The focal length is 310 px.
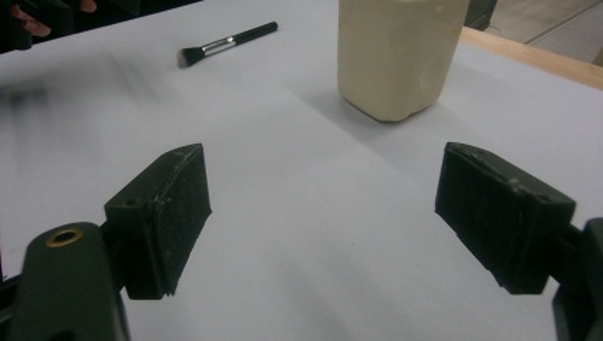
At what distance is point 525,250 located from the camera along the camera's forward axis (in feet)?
0.233

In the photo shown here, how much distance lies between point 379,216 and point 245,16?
0.422 m

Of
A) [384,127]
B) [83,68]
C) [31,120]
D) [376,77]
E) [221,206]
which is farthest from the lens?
[83,68]

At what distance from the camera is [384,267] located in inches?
7.30

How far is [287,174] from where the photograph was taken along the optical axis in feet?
0.809

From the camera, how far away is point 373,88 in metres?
0.263

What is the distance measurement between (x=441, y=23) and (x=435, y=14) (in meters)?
0.012

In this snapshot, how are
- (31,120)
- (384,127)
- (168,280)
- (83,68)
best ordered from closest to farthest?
(168,280) < (384,127) < (31,120) < (83,68)

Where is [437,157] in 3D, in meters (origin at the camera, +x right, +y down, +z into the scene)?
(0.110, -0.011, 0.249)

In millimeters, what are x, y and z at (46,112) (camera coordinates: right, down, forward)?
(-274, -62, 330)

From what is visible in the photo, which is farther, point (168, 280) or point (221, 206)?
point (221, 206)

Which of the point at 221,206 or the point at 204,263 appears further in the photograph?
the point at 221,206

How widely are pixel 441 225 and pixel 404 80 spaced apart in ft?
0.385

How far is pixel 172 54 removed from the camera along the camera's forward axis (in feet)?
1.349

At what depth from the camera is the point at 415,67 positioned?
241 millimetres

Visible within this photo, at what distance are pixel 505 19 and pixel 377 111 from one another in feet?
8.619

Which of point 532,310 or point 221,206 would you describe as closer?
point 532,310

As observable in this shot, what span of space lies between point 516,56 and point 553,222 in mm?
438

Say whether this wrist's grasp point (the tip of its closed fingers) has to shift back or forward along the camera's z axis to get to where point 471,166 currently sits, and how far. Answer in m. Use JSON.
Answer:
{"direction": "back", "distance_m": 0.028}

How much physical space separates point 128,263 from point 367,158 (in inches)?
8.18

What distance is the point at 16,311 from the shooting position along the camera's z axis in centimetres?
4.8

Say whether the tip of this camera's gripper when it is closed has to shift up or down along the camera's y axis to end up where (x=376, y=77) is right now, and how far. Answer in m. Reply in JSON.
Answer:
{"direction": "up", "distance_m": 0.083}

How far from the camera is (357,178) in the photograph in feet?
0.782

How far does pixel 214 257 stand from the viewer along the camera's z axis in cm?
19.8

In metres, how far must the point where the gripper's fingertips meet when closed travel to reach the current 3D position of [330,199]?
0.115

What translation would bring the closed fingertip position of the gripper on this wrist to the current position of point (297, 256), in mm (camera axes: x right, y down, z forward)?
(-11, 48, 83)

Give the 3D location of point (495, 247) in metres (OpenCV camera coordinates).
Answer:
(0.049, 0.020, 0.078)
